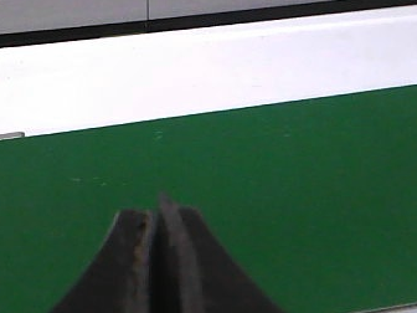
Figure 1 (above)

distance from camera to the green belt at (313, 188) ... 36.0 centimetres
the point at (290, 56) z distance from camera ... 54.8 centimetres
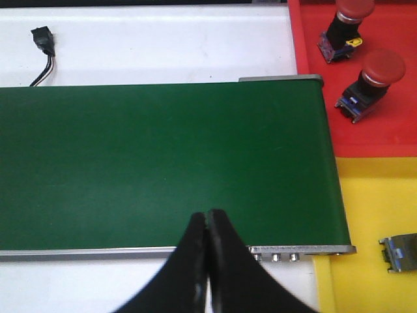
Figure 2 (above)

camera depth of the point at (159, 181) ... 26.7 centimetres
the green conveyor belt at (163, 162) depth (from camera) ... 27.4 centimetres
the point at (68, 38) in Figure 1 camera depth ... 55.6 centimetres
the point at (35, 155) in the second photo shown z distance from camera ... 28.0 centimetres
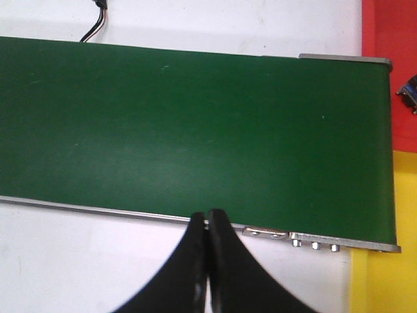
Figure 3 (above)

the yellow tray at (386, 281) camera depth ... 28.7 centimetres
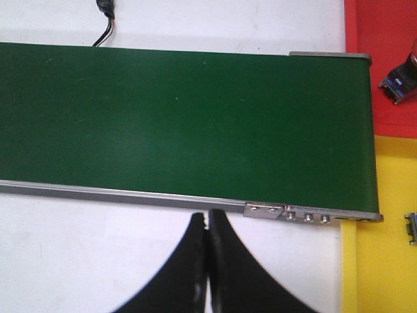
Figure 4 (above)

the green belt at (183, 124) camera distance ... 30.7 centimetres
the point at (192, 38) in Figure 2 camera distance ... 41.9 centimetres
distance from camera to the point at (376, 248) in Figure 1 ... 33.5 centimetres
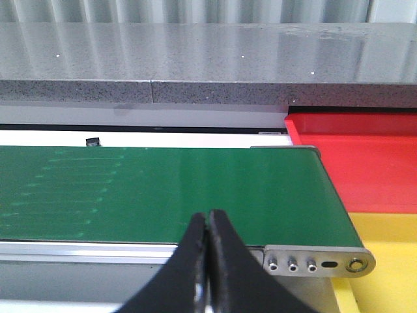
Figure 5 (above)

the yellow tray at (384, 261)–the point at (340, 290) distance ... 9.0 centimetres
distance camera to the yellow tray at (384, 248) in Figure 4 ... 32.0 centimetres
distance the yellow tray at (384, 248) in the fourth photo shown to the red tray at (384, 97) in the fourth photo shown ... 16.9 centimetres
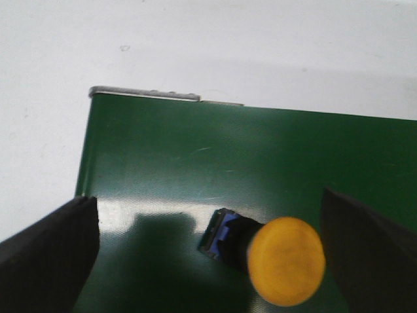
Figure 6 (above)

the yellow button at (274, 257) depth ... 13.3 centimetres
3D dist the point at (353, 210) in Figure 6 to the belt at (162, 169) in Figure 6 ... 15.0 centimetres
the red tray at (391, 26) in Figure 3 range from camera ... 36.8 centimetres
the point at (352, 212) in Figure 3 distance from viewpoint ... 24.1 centimetres
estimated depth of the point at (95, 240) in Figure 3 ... 31.5 centimetres
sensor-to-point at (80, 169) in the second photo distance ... 27.3 centimetres
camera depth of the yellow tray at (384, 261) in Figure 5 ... 31.0 centimetres
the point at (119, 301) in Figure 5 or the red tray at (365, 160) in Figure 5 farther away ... the red tray at (365, 160) in Figure 5
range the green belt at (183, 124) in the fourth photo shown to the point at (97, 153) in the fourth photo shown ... 8.4 centimetres
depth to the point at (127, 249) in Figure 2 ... 24.5 centimetres
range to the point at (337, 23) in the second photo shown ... 35.4 centimetres
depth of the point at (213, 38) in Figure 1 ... 56.4 centimetres
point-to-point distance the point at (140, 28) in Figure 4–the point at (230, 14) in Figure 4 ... 12.2 centimetres
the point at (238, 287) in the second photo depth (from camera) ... 6.9 centimetres
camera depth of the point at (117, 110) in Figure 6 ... 22.5 centimetres
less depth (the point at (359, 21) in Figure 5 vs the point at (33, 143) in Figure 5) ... the point at (33, 143) in Figure 5
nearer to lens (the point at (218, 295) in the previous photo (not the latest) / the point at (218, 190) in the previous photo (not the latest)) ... the point at (218, 295) in the previous photo (not the latest)
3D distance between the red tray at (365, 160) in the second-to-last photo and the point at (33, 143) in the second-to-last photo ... 52.3 centimetres
